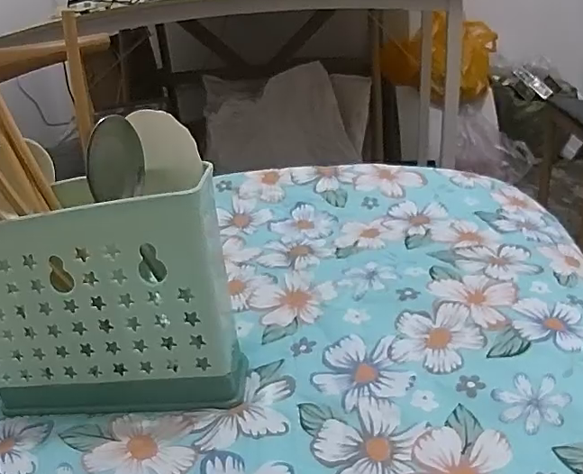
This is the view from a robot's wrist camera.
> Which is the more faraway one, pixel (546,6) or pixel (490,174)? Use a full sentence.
As for pixel (546,6) and pixel (490,174), the farther away is pixel (546,6).
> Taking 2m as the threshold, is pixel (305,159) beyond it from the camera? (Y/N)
N.
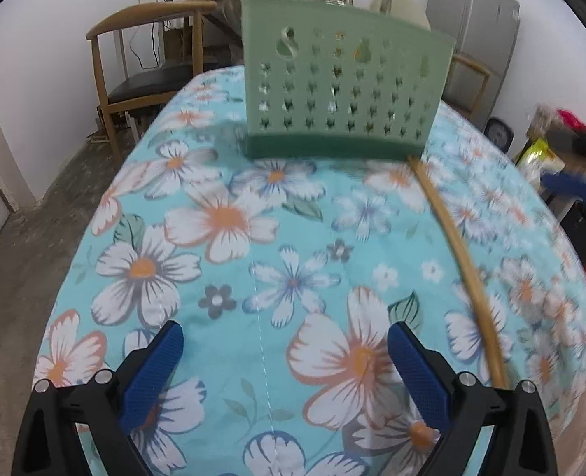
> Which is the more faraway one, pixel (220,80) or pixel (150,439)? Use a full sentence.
As for pixel (220,80) and pixel (150,439), the farther away is pixel (220,80).
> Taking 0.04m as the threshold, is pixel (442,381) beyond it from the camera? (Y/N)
Y.
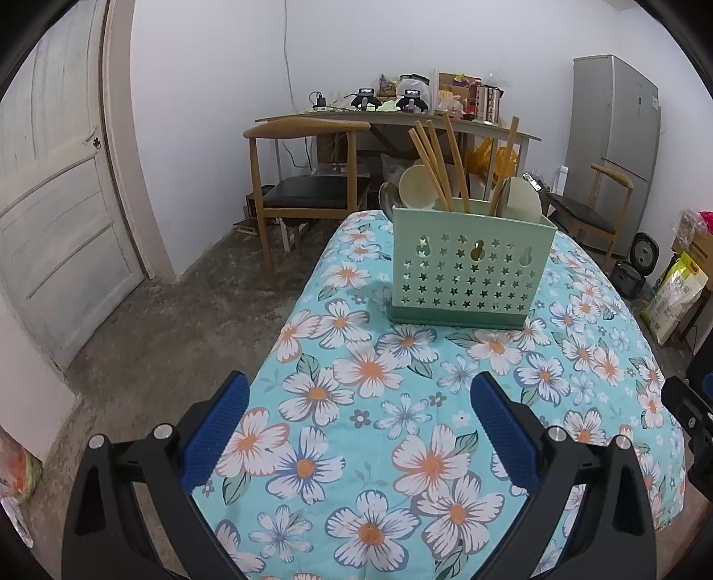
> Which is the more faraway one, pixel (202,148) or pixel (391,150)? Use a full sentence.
As for pixel (202,148) and pixel (391,150), the farther away is pixel (391,150).
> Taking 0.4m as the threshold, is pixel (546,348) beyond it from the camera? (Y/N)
N.
